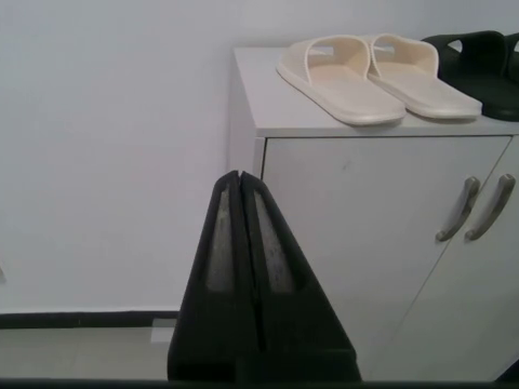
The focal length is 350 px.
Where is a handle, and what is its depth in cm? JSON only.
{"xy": [506, 182], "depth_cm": 41.1}
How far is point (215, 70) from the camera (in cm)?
63.0
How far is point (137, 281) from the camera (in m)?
0.957
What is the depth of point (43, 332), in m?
1.041
